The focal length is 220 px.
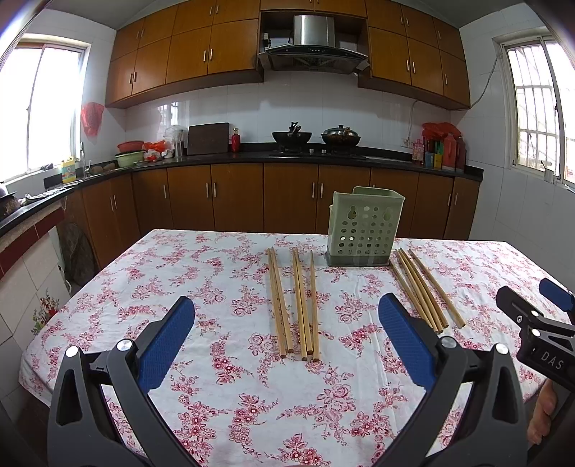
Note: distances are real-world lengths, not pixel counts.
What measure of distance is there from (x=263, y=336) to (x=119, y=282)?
0.929 ft

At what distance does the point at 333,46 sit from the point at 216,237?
181.1cm

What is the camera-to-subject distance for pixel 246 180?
149.3cm

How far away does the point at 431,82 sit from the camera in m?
1.290

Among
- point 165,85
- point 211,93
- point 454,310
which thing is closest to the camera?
point 454,310

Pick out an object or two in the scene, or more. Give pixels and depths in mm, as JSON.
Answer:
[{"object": "steel range hood", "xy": [313, 43], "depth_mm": 1287}]

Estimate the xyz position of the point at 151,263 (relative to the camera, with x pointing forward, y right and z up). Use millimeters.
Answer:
(384, -272, -60)

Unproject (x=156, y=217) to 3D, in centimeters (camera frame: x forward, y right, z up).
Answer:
(161.0, -108.3, 13.0)

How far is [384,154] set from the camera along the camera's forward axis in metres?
1.908

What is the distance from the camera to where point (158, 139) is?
6.218ft

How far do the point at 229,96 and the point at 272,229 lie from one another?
1.341 metres

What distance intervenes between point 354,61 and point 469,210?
1623 mm

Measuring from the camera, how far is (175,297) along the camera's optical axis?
0.303m

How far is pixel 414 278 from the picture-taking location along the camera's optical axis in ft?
1.190

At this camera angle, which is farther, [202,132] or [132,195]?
[202,132]

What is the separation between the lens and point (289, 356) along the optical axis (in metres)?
0.224

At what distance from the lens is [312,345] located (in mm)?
236

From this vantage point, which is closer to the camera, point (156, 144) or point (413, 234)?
point (413, 234)
